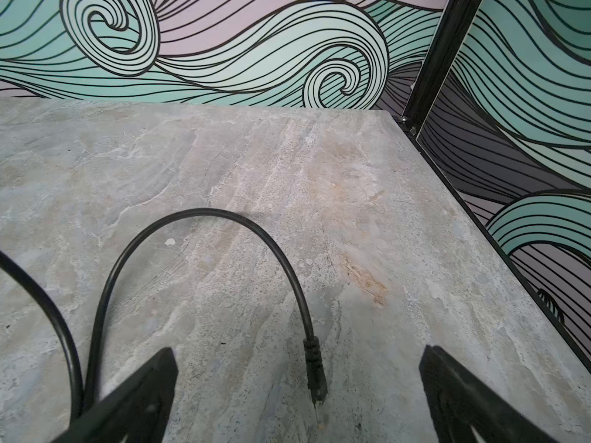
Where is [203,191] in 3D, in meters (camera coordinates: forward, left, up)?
(0.266, 0.097, 0.030)

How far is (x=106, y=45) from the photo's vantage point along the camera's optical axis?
34.7cm

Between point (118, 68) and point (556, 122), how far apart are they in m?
0.558

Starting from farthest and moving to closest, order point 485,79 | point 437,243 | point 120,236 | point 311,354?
point 485,79 > point 437,243 > point 120,236 > point 311,354

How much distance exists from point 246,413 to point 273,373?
2.5 centimetres

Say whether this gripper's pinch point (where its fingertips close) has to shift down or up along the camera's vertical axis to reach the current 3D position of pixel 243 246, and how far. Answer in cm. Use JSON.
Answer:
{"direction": "up", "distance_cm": 2.8}

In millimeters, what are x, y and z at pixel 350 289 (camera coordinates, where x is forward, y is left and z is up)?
(209, -46, -53)

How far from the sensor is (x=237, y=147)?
1.063 feet

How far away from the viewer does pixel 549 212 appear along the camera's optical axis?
268 mm

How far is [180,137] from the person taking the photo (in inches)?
12.80

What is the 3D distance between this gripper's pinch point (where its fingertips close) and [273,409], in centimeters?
8.3

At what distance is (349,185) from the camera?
0.298 metres

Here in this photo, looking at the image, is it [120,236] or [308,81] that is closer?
[120,236]

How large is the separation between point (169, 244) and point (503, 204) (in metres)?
0.393

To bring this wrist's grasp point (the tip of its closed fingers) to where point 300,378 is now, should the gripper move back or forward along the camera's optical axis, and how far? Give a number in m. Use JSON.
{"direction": "forward", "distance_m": 0.070}

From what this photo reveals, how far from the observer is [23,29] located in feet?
1.064

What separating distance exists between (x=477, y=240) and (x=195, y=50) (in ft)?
1.425

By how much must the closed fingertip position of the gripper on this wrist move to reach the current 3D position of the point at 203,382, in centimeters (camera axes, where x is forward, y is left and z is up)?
(6.4, 5.8, -4.6)

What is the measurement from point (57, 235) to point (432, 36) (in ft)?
1.765

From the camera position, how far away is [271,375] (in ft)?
0.539

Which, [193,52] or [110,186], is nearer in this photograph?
[110,186]

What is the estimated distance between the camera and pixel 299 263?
221mm

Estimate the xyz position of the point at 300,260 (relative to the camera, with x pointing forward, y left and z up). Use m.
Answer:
(0.223, -0.005, -0.032)

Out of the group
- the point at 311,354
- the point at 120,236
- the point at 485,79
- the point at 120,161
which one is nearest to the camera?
the point at 311,354

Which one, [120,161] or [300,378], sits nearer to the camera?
[300,378]

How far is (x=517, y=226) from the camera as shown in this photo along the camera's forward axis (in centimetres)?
30.2

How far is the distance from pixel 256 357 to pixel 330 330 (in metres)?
0.056
